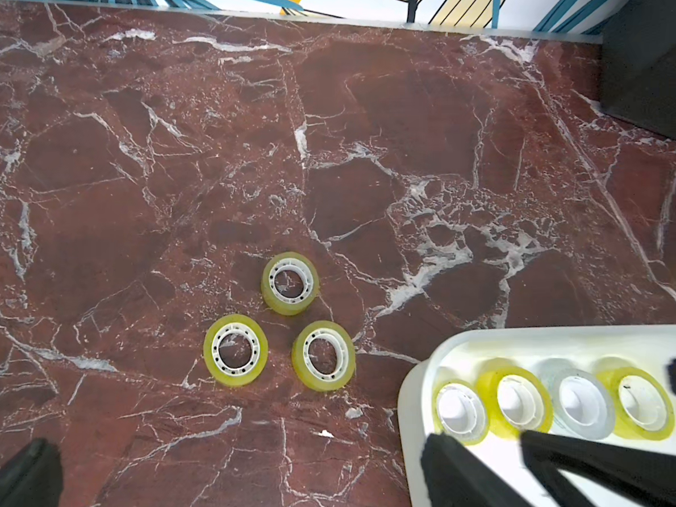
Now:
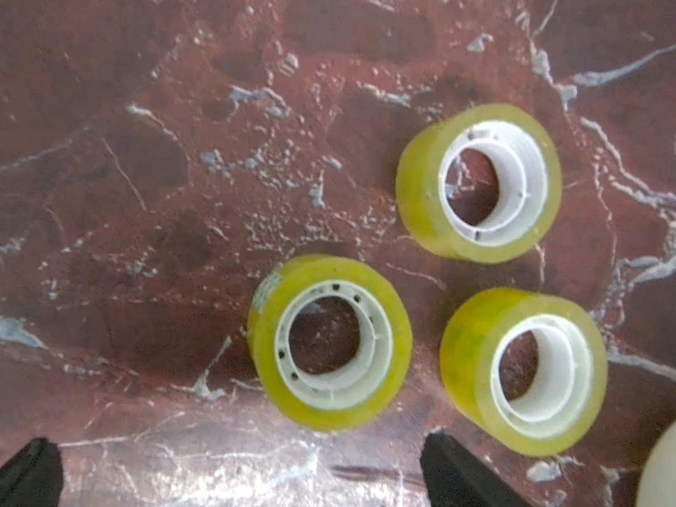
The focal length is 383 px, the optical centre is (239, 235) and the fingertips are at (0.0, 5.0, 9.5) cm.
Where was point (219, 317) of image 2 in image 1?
[191, 351]
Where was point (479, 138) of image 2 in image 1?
[285, 265]
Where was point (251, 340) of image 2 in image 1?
[205, 358]
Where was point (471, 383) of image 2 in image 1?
[299, 364]
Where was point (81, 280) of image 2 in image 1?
[133, 341]
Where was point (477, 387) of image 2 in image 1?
[299, 362]
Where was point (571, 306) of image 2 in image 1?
[333, 324]
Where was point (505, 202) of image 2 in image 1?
[304, 288]
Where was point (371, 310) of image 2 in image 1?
[252, 337]
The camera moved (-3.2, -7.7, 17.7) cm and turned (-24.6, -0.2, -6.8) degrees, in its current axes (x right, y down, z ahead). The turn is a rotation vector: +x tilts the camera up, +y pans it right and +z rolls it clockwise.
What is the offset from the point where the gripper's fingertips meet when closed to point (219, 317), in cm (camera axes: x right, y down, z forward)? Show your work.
In image 1: (191, 351)
Lens distortion: small
Corrected for the turn = (191, 351) rotated by (24.6, 0.2, 6.8) degrees = (191, 177)
Parallax in y = 177 - 317 = -140 px
Pixels from centre = 177 - 235 = -58 px
Depth = (focal length × move down - pixels from centre × move ahead) / parallax = (383 × (-7.7) - (-58) × 17.7) / (-140) = (-2949.1 - (-1026.6)) / (-140) = -1922.5 / (-140) = 13.7 cm
Right of the camera ≈ -0.7 cm
Down from the camera ≈ 2.7 cm
Offset = (right, down, depth) - fingertips = (-0.7, 2.7, 13.7) - (0.0, 5.0, 9.5) = (-0.7, -2.3, 4.2) cm
Between the fingers? no
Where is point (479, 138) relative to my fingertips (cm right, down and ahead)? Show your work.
In image 1: (285, 265)
Lens distortion: small
Corrected for the turn = (285, 265) rotated by (24.6, 0.2, 6.8) degrees = (295, 101)
Parallax in x = 295 - 479 = -184 px
Pixels from centre = 295 - 239 = 56 px
Depth = (focal length × move right - pixels from centre × move ahead) / parallax = (383 × (-3.2) - 56 × 17.7) / (-184) = (-1225.6 - 991.2) / (-184) = -2216.8 / (-184) = 12.0 cm
Right of the camera ≈ 7.5 cm
Down from the camera ≈ -2.9 cm
Offset = (right, down, depth) - fingertips = (7.5, -2.9, 12.0) - (0.0, 5.0, 9.5) = (7.5, -7.9, 2.5) cm
Between the fingers? no
